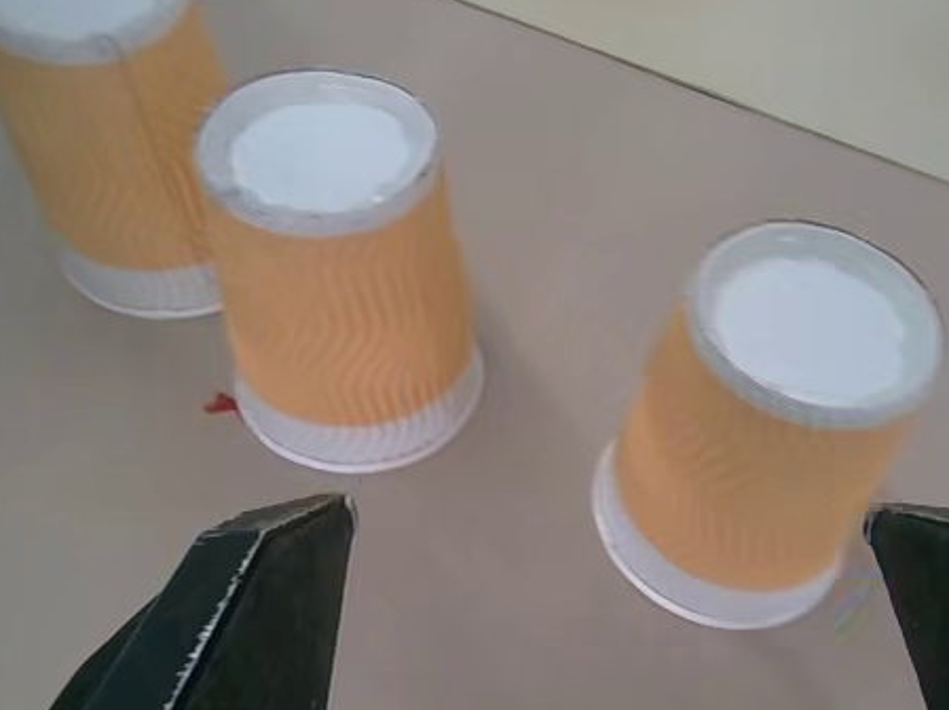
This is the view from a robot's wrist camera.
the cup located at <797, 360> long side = 103 millimetres.
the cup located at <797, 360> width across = 57 millimetres.
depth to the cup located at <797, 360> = 168 millimetres.
